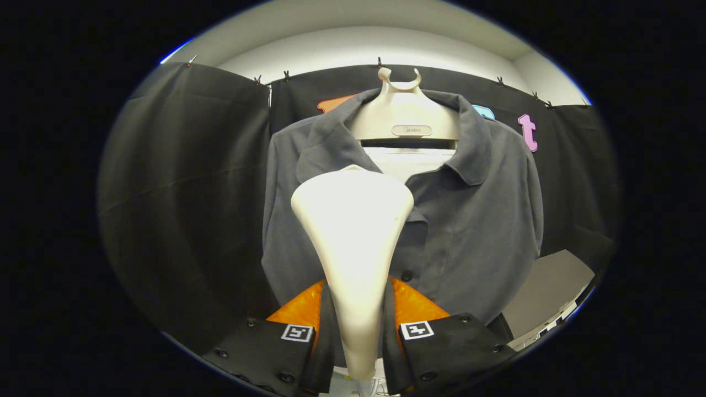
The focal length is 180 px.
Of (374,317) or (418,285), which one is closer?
(374,317)

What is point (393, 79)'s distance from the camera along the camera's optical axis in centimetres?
68.5

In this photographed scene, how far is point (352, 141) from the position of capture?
19.6 cm

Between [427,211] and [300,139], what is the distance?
20.7 cm

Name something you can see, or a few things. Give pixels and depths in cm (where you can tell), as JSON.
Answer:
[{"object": "grey collared shirt", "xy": [474, 220], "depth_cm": 19.5}, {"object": "pale ceiling", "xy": [353, 13]}, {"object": "cream hanger", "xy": [405, 118]}, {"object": "cream garment steamer", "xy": [353, 220], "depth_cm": 12.3}, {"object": "dark button", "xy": [407, 275], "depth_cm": 20.3}]

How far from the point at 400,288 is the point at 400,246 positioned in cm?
9.5

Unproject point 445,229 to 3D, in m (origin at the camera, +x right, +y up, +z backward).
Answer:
(0.109, -0.039, -0.201)

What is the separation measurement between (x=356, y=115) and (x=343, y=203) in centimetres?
17.0

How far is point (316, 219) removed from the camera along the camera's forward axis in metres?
0.12

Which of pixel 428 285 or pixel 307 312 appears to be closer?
pixel 307 312

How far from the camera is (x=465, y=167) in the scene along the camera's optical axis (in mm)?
183

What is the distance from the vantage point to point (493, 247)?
0.638ft

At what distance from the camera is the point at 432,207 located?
203 mm

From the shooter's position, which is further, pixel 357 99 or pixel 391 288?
pixel 357 99

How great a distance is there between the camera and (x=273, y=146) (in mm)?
244

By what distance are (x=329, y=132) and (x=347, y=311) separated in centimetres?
21.8

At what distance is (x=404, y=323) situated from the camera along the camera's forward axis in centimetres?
6.5

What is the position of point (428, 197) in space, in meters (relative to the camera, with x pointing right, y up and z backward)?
(0.085, 0.006, -0.203)
